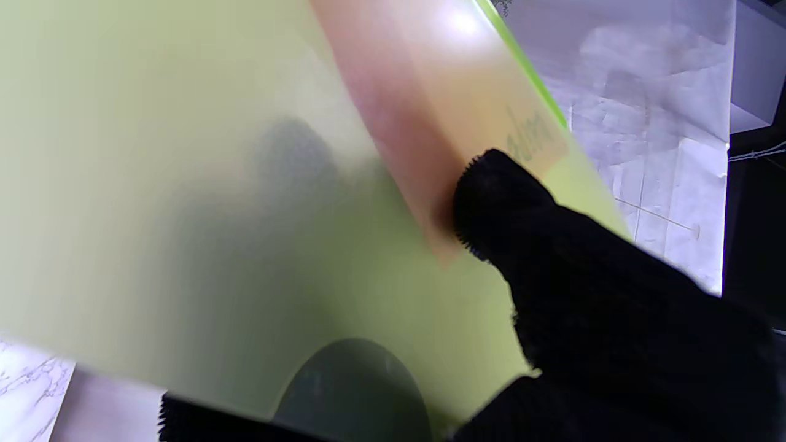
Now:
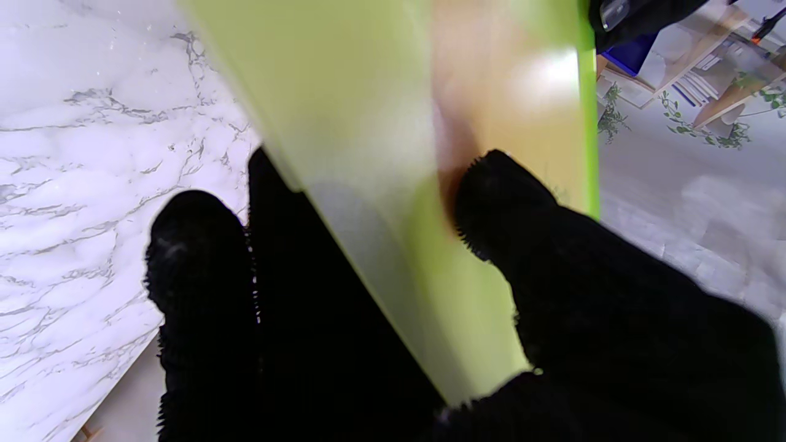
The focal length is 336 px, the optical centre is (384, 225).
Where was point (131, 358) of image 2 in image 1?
[65, 370]
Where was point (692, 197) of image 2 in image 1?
[590, 52]
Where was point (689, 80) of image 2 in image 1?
out of view
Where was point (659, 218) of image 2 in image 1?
[564, 80]
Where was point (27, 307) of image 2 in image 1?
out of view
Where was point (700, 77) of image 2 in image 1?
out of view
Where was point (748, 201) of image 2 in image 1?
[640, 43]
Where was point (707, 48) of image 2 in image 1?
out of view
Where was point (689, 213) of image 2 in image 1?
[590, 69]
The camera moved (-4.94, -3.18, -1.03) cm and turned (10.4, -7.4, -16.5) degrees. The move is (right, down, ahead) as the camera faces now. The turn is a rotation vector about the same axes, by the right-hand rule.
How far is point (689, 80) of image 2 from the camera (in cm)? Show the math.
Same point in image 1: out of view, so can't triangulate
Depth by eye ~ 80.8 cm
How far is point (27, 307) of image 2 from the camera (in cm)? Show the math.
Same point in image 1: out of view, so can't triangulate
Depth by eye ~ 22.7 cm
